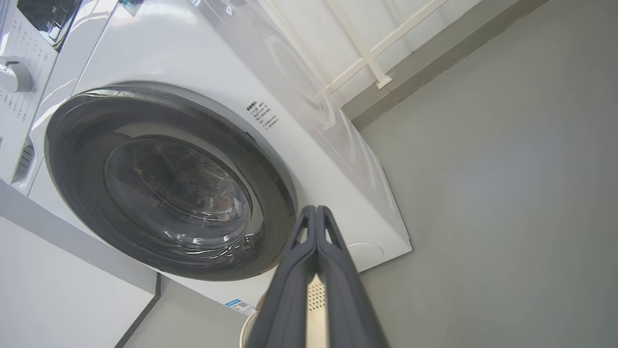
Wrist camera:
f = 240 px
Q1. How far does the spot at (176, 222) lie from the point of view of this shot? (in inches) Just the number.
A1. 22.3

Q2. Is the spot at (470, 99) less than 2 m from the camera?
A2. yep

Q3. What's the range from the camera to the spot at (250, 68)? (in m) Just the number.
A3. 0.328

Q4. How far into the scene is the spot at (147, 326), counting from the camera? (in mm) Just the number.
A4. 1398

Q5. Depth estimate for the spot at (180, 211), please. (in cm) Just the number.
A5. 58.4

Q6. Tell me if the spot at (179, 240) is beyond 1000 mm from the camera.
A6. nope

